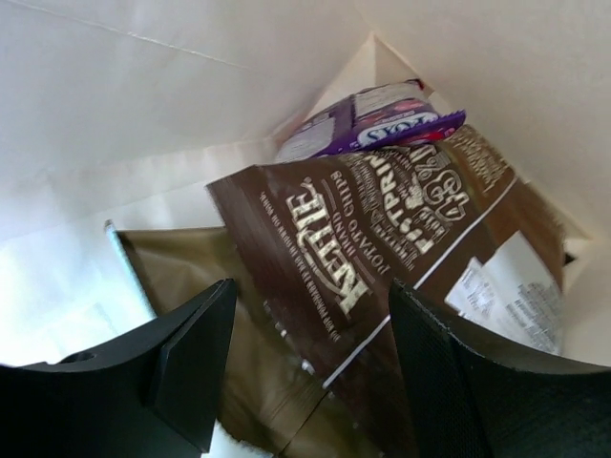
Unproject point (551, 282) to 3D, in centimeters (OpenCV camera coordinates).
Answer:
(14.6, 2.9, 22.7)

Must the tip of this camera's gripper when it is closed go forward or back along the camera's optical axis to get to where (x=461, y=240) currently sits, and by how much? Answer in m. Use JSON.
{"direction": "forward", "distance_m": 0.044}

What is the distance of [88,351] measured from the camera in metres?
0.077

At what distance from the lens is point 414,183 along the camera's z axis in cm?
19.4

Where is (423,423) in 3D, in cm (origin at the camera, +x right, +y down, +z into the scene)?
(3.0, 5.2, 10.3)

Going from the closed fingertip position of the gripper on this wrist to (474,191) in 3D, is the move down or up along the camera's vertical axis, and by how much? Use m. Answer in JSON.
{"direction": "up", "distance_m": 0.043}

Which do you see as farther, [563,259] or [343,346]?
[563,259]

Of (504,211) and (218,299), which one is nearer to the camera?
(218,299)

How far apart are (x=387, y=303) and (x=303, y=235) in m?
0.044

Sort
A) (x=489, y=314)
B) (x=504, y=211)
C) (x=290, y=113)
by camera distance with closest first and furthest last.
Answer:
1. (x=489, y=314)
2. (x=504, y=211)
3. (x=290, y=113)

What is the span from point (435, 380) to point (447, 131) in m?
0.171

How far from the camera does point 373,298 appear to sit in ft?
0.492

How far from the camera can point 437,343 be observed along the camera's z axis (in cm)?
9.1

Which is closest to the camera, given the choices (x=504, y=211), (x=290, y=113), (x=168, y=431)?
(x=168, y=431)

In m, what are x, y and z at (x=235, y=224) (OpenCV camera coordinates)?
(-0.029, -0.004, 0.139)

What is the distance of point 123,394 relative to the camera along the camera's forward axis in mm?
63

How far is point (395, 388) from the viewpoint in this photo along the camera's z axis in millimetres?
137

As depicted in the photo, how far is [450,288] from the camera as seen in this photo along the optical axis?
0.175 metres

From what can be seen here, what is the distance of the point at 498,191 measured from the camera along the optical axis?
234 millimetres

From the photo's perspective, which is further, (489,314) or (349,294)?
(489,314)

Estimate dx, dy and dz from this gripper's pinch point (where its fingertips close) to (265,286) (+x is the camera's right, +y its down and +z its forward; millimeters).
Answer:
(-16, 1, -9)

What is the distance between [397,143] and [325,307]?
0.373 ft

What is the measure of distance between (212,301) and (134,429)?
0.170 feet

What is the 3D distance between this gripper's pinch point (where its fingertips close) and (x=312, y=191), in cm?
3.6

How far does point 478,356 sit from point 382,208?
0.111 meters

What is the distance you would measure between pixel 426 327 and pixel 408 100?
0.197m

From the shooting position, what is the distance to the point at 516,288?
0.206m
